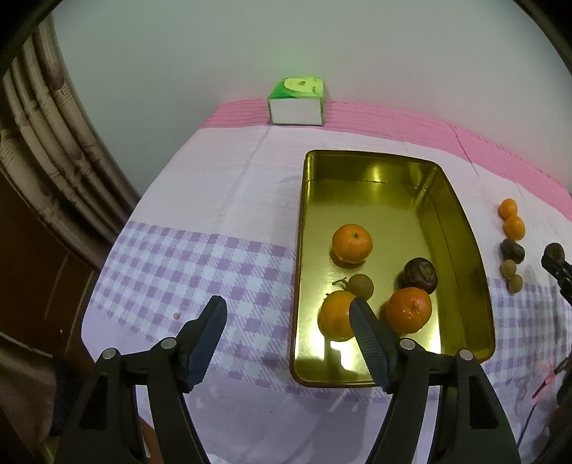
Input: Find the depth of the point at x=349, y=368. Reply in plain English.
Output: Roughly 15.8 centimeters.
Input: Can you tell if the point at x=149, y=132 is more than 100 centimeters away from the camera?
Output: no
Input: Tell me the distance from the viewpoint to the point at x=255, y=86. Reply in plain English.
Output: It's roughly 41.8 centimeters from the lens.
